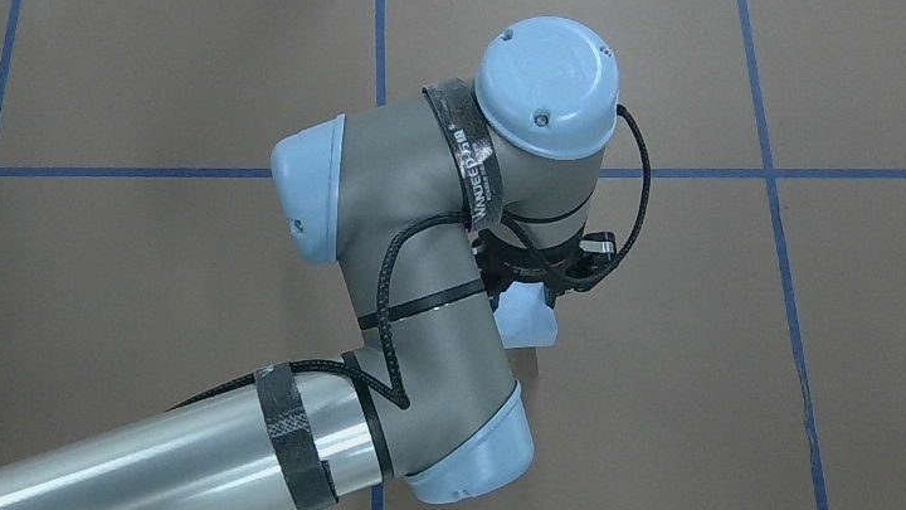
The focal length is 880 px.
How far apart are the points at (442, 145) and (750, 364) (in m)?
0.496
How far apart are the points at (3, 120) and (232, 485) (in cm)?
63.0
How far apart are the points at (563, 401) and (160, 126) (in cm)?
49.4
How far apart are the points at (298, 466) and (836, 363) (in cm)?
59.6
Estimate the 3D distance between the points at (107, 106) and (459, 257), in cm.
58.6
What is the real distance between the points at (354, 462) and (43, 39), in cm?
69.8
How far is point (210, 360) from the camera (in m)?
0.826
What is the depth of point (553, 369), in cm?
82.7
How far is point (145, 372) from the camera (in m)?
0.823
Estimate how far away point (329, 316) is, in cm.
84.9
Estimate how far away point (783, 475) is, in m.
0.795
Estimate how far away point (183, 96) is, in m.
0.932
